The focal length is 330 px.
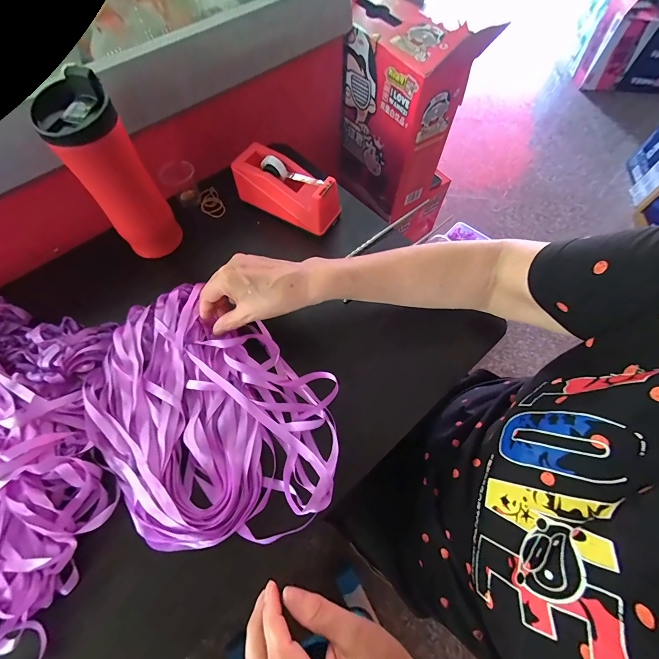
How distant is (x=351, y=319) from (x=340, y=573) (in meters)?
0.819

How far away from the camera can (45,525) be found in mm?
300

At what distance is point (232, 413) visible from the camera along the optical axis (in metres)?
0.355

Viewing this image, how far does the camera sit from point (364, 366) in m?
0.528

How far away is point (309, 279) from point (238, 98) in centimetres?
61.8

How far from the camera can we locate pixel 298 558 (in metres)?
0.916

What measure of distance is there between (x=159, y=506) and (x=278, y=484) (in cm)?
11.0

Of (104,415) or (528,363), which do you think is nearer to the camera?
(104,415)

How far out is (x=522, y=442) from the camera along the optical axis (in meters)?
0.267

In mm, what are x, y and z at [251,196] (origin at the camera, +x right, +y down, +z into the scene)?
(-117, -198, 485)

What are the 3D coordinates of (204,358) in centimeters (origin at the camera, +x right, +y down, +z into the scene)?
(-14.2, 3.3, 37.0)

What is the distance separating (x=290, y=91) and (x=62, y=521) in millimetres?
789

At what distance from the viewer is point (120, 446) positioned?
33.4cm

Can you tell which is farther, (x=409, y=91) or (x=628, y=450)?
(x=409, y=91)

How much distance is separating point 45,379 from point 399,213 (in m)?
0.668

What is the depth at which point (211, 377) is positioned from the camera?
1.167ft

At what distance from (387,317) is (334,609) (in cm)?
35.0

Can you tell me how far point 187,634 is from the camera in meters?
0.696

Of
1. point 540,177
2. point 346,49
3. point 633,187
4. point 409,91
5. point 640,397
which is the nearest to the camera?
point 640,397

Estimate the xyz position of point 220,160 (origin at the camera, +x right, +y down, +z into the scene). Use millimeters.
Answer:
(-272, -424, 816)

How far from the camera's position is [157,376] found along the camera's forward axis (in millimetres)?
361

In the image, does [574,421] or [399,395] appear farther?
[399,395]

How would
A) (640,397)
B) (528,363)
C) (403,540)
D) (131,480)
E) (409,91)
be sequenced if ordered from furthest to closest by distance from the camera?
(528,363) > (409,91) > (403,540) > (131,480) > (640,397)
